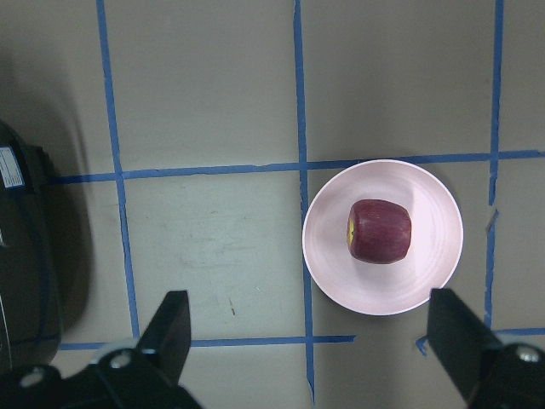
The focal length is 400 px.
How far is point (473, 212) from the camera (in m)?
0.511
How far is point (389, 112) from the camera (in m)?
0.496
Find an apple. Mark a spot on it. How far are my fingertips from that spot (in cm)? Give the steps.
Where the fingertips would meet: at (308, 299), depth ≈ 15.9 cm
Apple: at (381, 231), depth ≈ 43.6 cm
Ahead = object depth - fingertip depth = 43.6 - 15.9 = 27.7 cm
Right of the fingertips ≈ 10.0 cm
Down from the fingertips ≈ -0.8 cm
Distance = √(ahead² + right² + down²) = √(27.7² + 10.0² + (-0.8)²) = 29.5 cm
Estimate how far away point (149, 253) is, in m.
0.534
